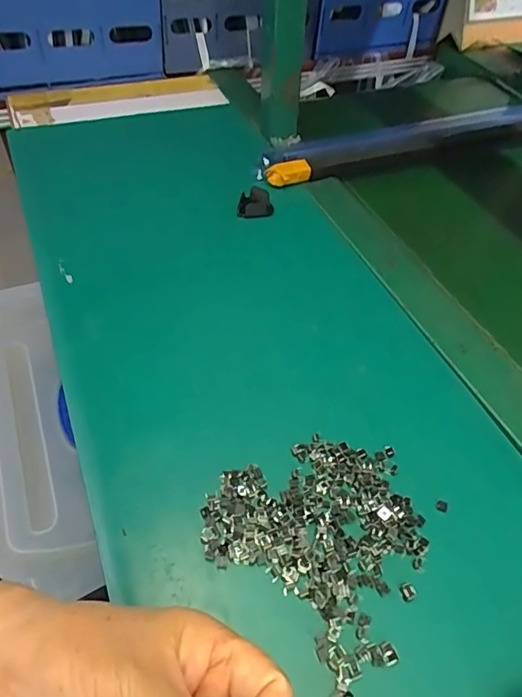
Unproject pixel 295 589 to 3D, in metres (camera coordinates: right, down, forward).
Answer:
(0.021, 0.145, 0.296)

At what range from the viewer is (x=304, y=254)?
53.6 centimetres

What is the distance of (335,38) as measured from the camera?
829 millimetres

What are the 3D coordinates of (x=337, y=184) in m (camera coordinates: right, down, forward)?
(0.091, -0.197, 0.587)

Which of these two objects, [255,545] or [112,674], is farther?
[255,545]

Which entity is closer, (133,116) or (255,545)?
(255,545)

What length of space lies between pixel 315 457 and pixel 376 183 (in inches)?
16.29

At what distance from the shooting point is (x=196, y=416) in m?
0.59

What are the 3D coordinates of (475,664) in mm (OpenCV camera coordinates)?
(131, 192, 298)

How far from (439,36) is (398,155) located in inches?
18.03

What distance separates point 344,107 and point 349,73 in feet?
0.32

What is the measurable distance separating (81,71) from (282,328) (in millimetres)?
486

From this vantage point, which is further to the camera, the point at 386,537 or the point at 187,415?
the point at 187,415

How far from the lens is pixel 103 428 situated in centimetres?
58.9

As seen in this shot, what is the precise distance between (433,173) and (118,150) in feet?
1.42

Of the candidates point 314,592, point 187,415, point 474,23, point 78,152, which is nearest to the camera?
point 314,592

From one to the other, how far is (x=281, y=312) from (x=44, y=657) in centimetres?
41.4

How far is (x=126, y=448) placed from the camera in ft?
1.94

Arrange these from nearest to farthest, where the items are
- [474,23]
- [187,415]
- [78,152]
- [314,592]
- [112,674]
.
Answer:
[112,674]
[314,592]
[187,415]
[78,152]
[474,23]

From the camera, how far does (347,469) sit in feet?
1.14

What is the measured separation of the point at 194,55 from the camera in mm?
806

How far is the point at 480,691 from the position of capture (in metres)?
0.29

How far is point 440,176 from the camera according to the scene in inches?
25.53
